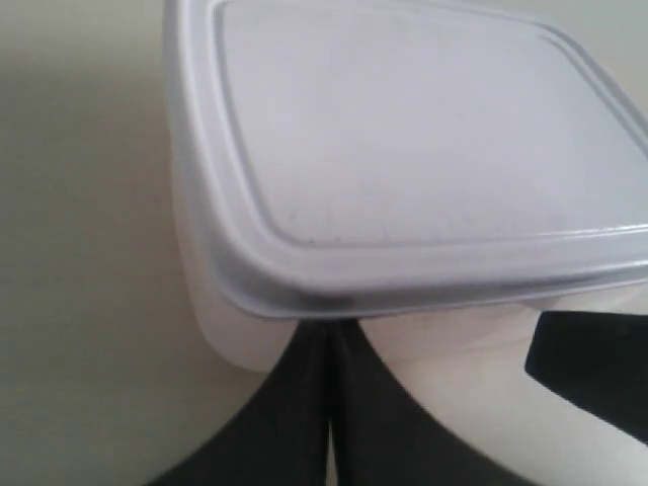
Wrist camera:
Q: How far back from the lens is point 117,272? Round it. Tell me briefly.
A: From the viewpoint of this photo, point 117,272 is 0.17 meters away.
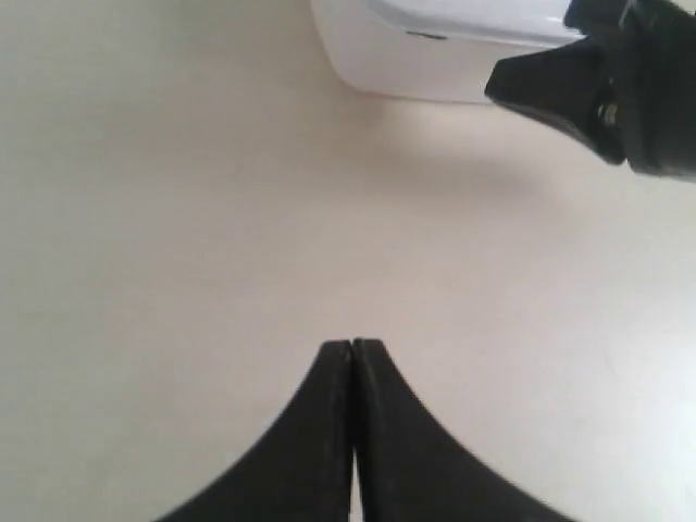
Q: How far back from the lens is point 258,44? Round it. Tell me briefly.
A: From the viewpoint of this photo, point 258,44 is 0.29 meters away.
